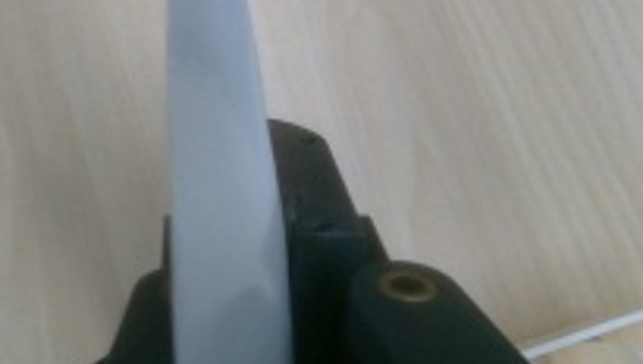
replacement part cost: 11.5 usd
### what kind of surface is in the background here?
a pale wood-look surface

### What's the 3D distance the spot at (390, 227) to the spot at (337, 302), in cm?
Approximately 24.4 cm.

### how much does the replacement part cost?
the replacement part costs 11.5 usd.

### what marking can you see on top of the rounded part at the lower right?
a round hole with a brassy rim

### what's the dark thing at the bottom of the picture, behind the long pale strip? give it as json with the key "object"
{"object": "black robot gripper"}

